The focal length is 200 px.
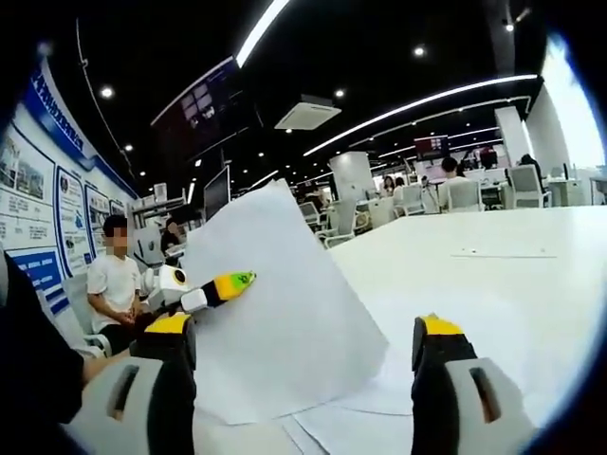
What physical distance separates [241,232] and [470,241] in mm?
554

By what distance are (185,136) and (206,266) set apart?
0.771 metres

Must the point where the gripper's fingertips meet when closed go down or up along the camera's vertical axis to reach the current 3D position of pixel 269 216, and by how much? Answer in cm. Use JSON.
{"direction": "up", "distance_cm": 7.6}

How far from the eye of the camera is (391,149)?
430.6cm

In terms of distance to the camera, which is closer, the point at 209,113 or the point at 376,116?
the point at 209,113

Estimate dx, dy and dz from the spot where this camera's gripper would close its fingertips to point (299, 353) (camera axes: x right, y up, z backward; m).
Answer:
(-0.015, -0.063, -0.043)

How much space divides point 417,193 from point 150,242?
5.189m

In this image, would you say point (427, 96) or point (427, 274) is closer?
point (427, 274)

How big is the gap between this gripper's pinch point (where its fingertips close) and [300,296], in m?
0.076

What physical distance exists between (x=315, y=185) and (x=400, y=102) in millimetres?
2708

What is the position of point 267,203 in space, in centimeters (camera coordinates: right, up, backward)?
(-5.2, 4.1, -28.9)

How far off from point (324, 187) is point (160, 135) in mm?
4181

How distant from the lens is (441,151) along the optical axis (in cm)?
208.8

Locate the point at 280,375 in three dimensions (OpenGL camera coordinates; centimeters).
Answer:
(-2.3, -14.6, -16.4)

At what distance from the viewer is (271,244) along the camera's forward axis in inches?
9.81

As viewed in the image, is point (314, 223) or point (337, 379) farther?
point (314, 223)

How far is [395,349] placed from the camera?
183 millimetres

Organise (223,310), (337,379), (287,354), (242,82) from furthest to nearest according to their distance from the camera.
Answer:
(242,82) → (223,310) → (287,354) → (337,379)

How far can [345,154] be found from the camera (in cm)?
458.1

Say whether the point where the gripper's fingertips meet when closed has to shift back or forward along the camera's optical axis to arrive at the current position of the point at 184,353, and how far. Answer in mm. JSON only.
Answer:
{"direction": "back", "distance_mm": 62}

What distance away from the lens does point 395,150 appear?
4.258 m

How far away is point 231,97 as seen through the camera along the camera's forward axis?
60.2 centimetres

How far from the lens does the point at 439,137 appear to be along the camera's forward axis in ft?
6.673

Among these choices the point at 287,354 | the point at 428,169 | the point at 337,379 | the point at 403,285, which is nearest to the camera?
the point at 337,379

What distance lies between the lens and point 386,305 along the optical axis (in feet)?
0.920

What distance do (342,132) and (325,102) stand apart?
4.474 feet

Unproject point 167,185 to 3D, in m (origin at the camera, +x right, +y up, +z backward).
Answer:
(-3.465, 1.173, -4.177)
